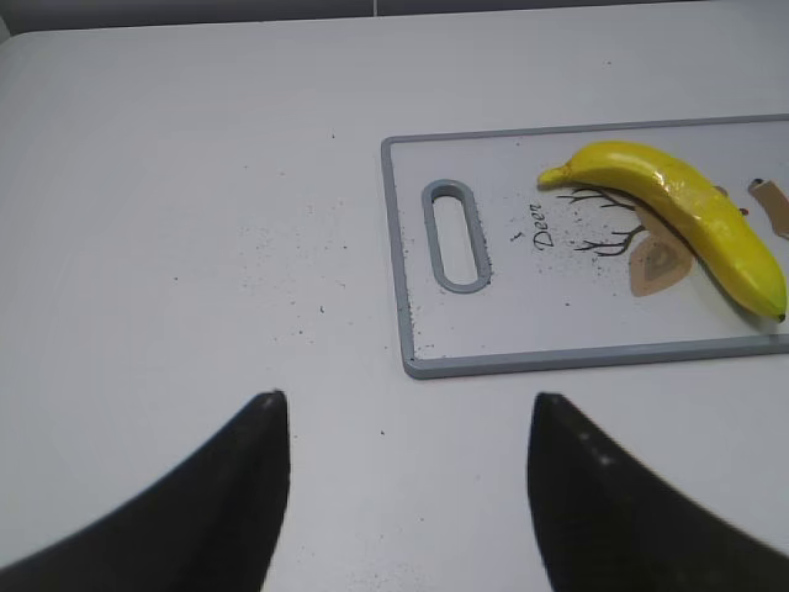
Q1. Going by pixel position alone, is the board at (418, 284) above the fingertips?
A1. yes

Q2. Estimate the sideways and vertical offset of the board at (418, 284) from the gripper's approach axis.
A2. 10 mm to the right and 77 mm down

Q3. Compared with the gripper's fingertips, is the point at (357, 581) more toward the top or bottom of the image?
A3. bottom

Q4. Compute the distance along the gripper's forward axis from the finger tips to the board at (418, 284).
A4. approximately 286 mm

